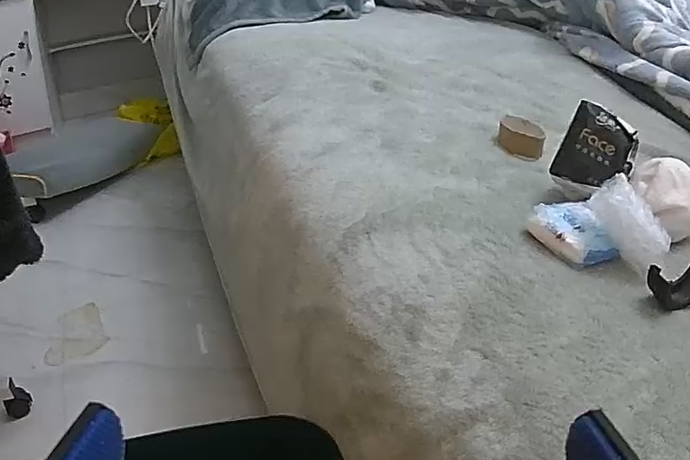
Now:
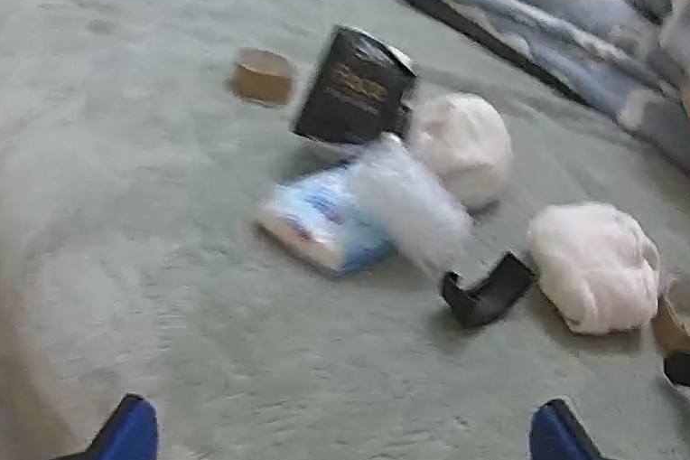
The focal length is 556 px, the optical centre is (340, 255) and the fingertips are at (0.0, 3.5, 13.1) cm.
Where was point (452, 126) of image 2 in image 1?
[660, 178]
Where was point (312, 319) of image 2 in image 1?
[565, 290]
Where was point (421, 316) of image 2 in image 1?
[635, 299]
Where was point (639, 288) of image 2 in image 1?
out of view
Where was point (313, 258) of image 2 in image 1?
[565, 254]
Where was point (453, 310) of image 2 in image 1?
[656, 296]
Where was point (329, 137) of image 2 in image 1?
[574, 179]
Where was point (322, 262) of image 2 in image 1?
[571, 257]
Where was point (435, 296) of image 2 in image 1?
[644, 287]
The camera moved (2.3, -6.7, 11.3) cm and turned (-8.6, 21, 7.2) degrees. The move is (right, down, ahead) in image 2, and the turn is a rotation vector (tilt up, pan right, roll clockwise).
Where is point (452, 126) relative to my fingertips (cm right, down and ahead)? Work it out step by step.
In image 1: (660, 178)
Lens distortion: too large to triangulate
Depth ≈ 29.8 cm
Right of the camera ≈ 6.2 cm
Down from the camera ≈ -7.1 cm
Offset = (right, down, depth) - fingertips = (6.2, -7.1, 29.8) - (0.0, 3.5, 13.1) = (6.2, -10.6, 16.7) cm
Is that point where the fingertips would close? no
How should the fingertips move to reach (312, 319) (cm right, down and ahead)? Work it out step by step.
In image 1: (565, 290)
Lens distortion: small
Without the rotation = (565, 290) rotated by (8.6, -21, -7.2) degrees = (348, 192)
Parallax in y = 192 - 319 = -127 px
Pixels from centre = 192 - 255 = -63 px
Depth = (focal length × move down - pixels from centre × move ahead) / parallax = (556 × (-6.7) - (-63) × 11.3) / (-127) = (-3725.2 - (-711.9)) / (-127) = -3013.3 / (-127) = 23.7 cm
Right of the camera = (x - centre x) × depth / focal length = (312 - 340) × 23.7 / 556 = -1.2 cm
Down from the camera = (y - centre y) × depth / focal length = (319 - 255) × 23.7 / 556 = 2.7 cm
Offset = (right, down, depth) - fingertips = (-1.2, 2.7, 23.7) - (0.0, 3.5, 13.1) = (-1.2, -0.8, 10.6) cm
Is that point where the fingertips would close? no
